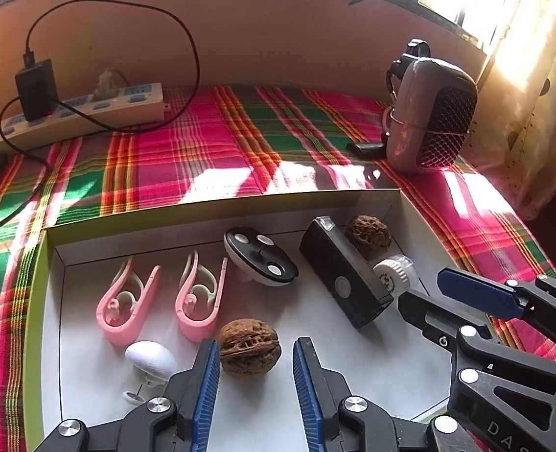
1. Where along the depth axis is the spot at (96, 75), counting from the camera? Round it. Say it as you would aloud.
Thirteen inches.
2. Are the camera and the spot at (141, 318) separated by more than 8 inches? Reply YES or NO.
NO.
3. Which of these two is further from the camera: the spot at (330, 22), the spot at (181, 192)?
The spot at (330, 22).
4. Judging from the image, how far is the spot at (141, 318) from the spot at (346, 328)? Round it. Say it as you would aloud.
Four inches.
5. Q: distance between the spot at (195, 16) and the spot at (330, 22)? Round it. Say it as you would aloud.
Eight inches.
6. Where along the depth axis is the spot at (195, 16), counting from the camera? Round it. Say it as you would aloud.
Thirteen inches.
